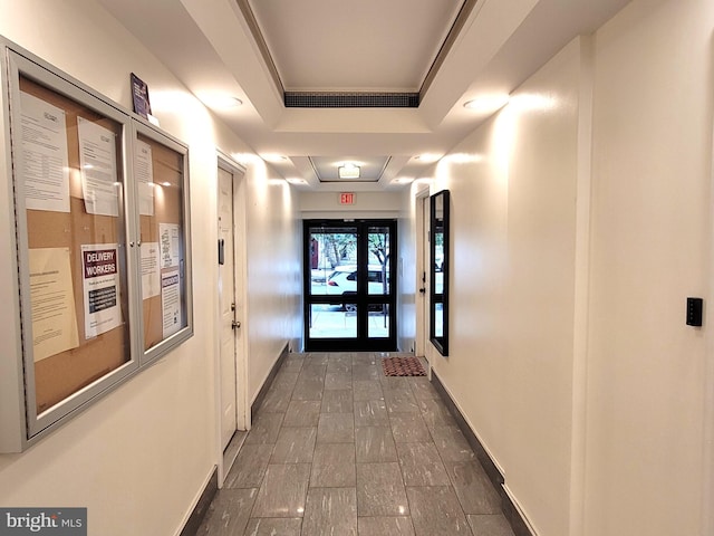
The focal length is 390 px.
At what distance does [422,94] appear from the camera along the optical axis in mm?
2730

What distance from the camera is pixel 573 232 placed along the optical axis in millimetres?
1529

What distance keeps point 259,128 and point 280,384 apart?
272 cm

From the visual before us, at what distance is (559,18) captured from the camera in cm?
137

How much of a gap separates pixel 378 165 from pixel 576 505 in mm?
3964

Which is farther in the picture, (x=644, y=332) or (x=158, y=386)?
(x=158, y=386)

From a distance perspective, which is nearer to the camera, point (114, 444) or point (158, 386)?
point (114, 444)

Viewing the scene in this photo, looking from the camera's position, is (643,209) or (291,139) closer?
(643,209)

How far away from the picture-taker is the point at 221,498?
2.36 metres

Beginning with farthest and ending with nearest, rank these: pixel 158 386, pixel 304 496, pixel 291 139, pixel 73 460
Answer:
pixel 291 139 → pixel 304 496 → pixel 158 386 → pixel 73 460

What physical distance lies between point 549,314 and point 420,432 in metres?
1.87

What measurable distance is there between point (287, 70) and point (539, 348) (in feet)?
7.31

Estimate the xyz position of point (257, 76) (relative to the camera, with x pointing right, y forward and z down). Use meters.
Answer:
(-0.51, 2.02, -0.99)

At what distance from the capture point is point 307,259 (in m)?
7.33

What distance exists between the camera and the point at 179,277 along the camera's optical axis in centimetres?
177

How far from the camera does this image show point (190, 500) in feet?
6.61

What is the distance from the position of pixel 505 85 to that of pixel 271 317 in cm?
325

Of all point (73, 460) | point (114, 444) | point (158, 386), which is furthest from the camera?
point (158, 386)

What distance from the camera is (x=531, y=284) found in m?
1.90

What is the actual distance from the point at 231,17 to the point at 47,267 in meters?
1.18

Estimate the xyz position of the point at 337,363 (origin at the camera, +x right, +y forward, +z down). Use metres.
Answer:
(-0.25, 5.02, 1.22)

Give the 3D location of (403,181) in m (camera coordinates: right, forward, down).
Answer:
(0.64, 5.44, -1.20)

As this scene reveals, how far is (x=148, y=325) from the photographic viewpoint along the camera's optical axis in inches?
58.9
